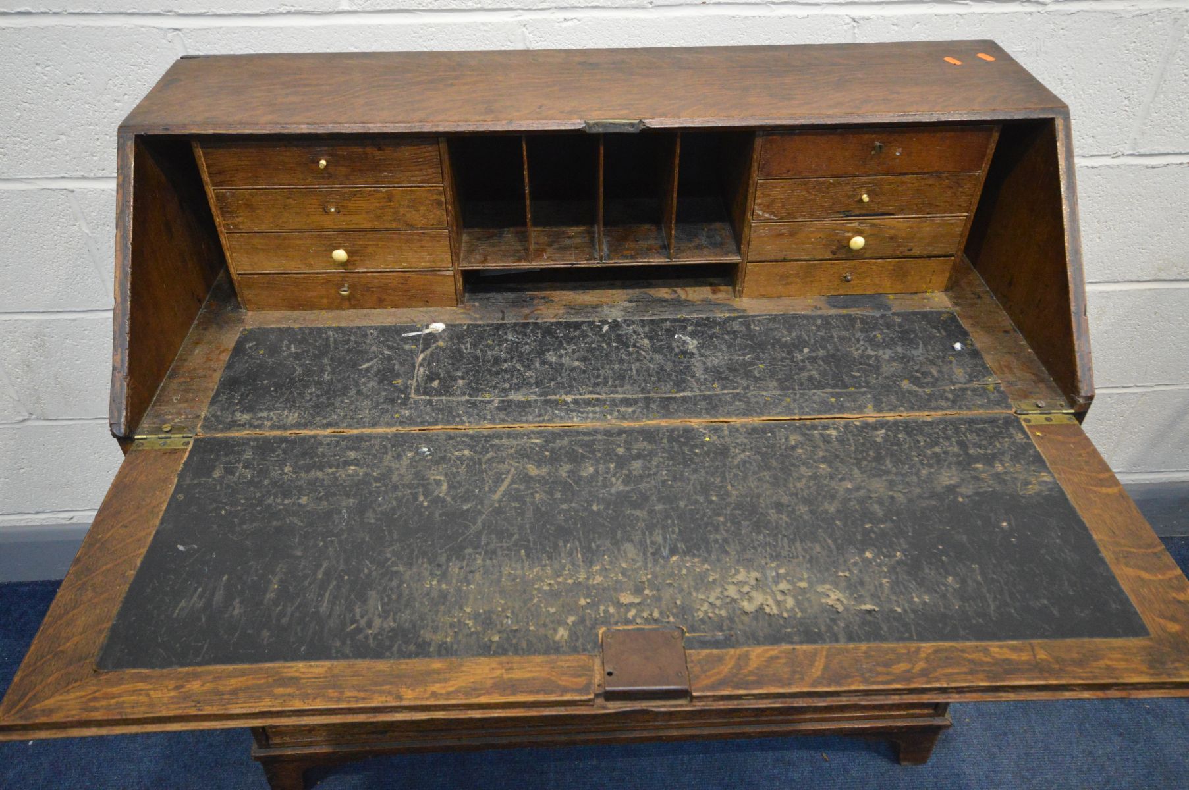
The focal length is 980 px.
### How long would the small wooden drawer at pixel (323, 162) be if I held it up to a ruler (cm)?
22.1

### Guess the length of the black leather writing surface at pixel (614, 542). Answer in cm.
77.2

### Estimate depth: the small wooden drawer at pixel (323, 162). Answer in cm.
93.3

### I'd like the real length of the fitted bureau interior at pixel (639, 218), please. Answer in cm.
94.6

